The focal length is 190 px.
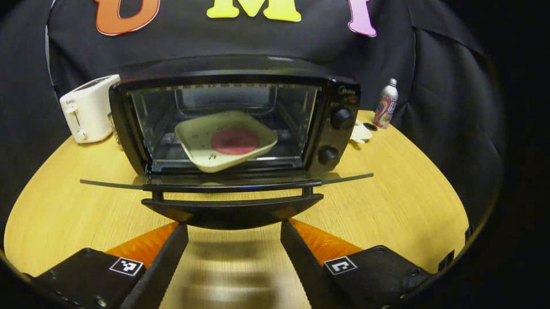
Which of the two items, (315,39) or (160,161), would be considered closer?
(160,161)

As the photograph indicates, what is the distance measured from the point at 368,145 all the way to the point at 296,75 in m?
0.328

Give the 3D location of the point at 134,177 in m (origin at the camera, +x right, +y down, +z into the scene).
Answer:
(-0.237, 0.049, 0.248)

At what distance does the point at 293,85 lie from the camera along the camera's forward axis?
19.8cm

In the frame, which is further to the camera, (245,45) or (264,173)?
(245,45)

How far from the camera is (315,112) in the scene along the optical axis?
0.226 metres

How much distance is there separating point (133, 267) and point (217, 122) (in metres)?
0.287

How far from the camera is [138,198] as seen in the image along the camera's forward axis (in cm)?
21.8

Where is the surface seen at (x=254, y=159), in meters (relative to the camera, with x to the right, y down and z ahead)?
(-0.030, 0.009, 0.268)

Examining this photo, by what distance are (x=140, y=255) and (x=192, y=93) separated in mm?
375

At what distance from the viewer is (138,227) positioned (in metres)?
0.181

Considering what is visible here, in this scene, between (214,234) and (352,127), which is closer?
(214,234)

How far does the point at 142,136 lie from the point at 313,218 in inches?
10.94

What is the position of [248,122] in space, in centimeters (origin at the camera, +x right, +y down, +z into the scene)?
(-4.5, -6.2, 31.1)

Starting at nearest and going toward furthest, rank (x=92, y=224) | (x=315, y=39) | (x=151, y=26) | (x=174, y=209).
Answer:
(x=174, y=209), (x=92, y=224), (x=151, y=26), (x=315, y=39)

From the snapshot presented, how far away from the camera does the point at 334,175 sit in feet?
1.063

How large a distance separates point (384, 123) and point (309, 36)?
1.403 ft

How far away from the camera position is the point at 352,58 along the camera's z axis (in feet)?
2.019

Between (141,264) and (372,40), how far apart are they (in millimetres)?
955

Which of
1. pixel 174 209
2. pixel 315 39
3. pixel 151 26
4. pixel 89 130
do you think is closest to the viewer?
pixel 174 209

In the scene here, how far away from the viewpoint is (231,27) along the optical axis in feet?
1.501

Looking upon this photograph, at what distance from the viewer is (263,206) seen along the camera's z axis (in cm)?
11.1

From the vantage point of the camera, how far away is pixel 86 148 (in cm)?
27.2
